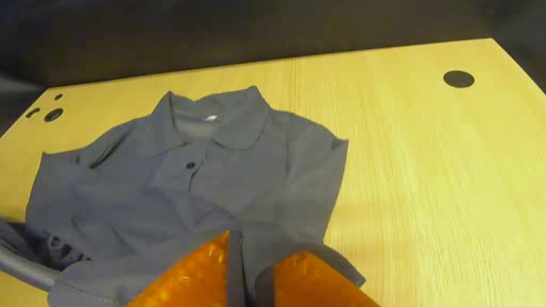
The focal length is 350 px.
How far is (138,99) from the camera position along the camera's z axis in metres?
0.64

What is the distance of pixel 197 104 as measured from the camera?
1.891 ft

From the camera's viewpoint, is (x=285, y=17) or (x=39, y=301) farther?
(x=285, y=17)

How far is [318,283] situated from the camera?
0.358 feet

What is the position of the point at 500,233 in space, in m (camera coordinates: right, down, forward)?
(0.245, 0.111, 0.302)

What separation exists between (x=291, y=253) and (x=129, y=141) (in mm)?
472

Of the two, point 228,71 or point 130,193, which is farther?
point 228,71

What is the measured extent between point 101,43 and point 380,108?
0.55 metres

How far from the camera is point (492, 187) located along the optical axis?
0.35 m

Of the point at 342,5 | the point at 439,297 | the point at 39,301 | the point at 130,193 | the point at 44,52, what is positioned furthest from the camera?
the point at 44,52

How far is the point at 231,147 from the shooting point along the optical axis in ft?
1.59

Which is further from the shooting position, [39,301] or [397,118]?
[397,118]

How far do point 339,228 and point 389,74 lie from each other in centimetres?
34.0

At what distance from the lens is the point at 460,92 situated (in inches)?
19.10

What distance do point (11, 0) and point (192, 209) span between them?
57.6 cm

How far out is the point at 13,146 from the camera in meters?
0.59

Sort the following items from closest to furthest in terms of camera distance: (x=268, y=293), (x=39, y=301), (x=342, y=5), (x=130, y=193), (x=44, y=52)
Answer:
(x=268, y=293) < (x=39, y=301) < (x=130, y=193) < (x=342, y=5) < (x=44, y=52)

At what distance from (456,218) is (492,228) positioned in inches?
1.84

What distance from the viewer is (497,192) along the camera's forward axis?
34.1 centimetres

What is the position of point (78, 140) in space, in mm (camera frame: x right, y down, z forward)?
(-369, -13, 577)

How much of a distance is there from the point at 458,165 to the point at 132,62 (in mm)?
633

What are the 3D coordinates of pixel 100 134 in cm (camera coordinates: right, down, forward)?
(-32.0, -3.0, 57.9)

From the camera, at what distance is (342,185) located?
0.41m
